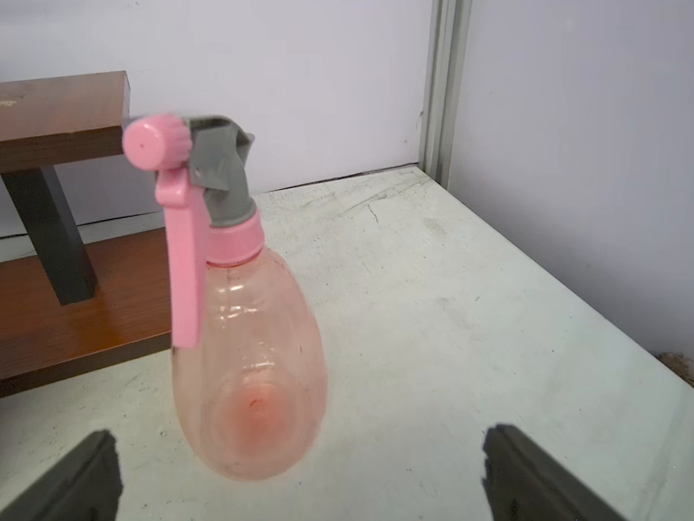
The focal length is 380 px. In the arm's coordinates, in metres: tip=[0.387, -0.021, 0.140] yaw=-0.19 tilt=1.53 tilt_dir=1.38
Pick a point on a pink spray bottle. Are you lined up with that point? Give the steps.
Pink spray bottle: at (249, 369)
Going straight down, the gripper lands: below the picture
Error right in the picture ≈ -0.026 m
Error up in the picture ≈ 0.067 m
Picture right, in the arm's axes = (cos(yaw), sin(yaw)) = (cos(-0.19), sin(-0.19)) = (0.982, -0.189)
Picture up, in the arm's axes = (-sin(yaw), cos(yaw)) = (0.189, 0.982)
Move = error right × picture right + error up × picture up = -0.026 × (0.982, -0.189) + 0.067 × (0.189, 0.982) = (-0.013, 0.071) m
Goal = tip + move = (0.387, -0.021) + (-0.013, 0.071) = (0.374, 0.050) m
Length of the move = √((-0.013)² + 0.071²) = 0.072 m
Lined up (within 0.02 m)? 0.072 ≥ 0.02, so no
